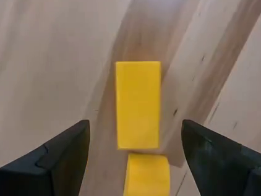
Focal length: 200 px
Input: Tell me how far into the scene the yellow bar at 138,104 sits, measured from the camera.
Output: 13.3 centimetres
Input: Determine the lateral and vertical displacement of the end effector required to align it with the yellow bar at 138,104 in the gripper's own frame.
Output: 0.3 centimetres right, then 0.4 centimetres up
